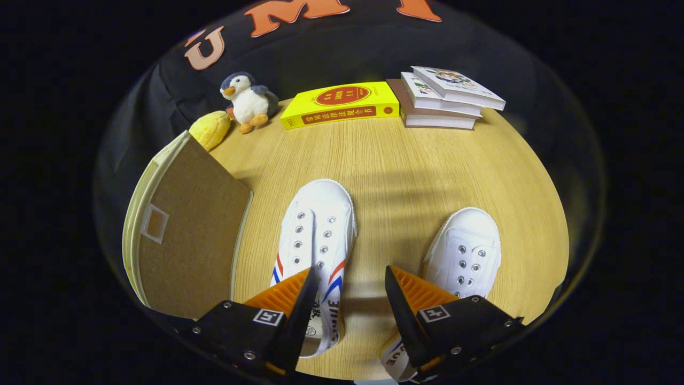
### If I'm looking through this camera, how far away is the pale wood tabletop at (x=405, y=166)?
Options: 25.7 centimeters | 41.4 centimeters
25.7 centimeters

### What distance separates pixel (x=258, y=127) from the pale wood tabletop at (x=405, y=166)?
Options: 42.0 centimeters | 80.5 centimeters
42.0 centimeters

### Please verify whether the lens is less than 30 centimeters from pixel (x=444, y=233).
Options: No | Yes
Yes

